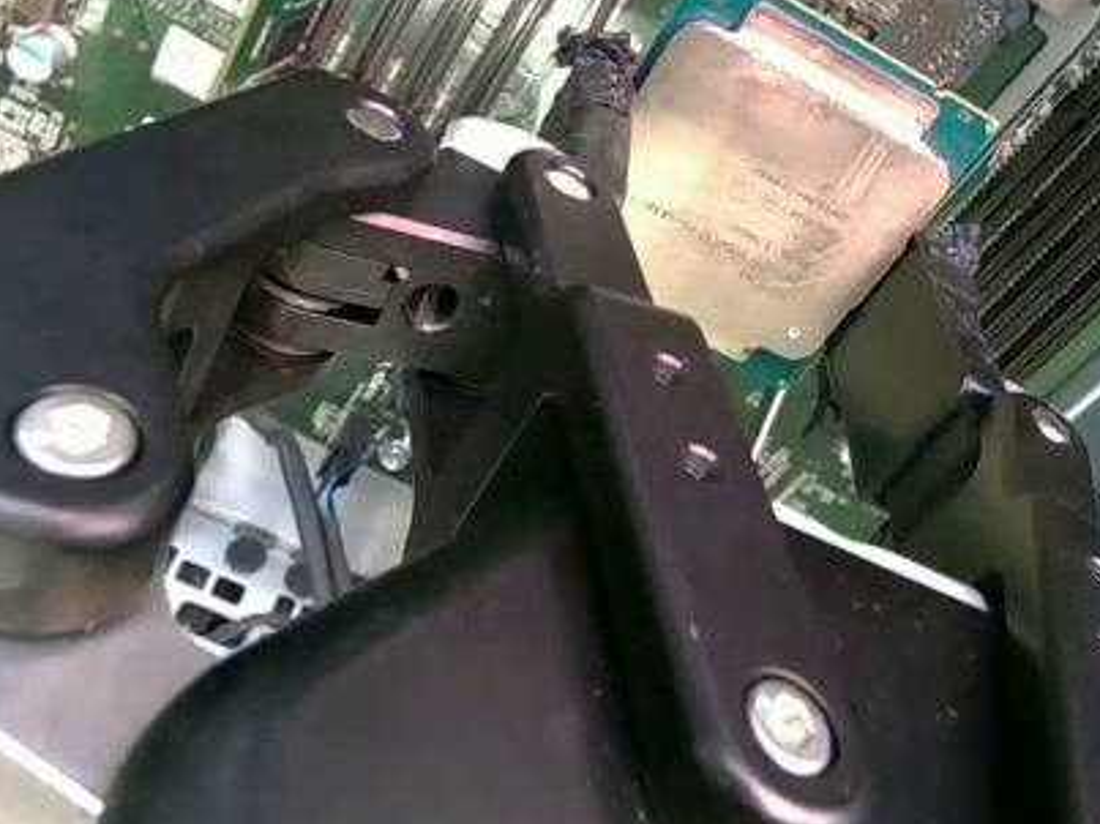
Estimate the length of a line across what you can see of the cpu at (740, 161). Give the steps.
Real size ≈ 4.2 cm
Edge pixels: (635, 97), (893, 256)
Size in pixels = √((893 - 635)² + (256 - 97)²) = 303 px
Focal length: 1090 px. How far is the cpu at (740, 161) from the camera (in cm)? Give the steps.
Distance from the camera = focal length × real size / size in pixels = 1090 × 4.2 / 303 = 15.1 cm
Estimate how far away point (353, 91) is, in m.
0.108
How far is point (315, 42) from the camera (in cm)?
19.5
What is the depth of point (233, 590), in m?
0.285
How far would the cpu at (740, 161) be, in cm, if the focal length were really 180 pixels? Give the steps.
Distance from the camera = focal length × real size / size in pixels = 180 × 4.2 / 303 = 2.5 cm
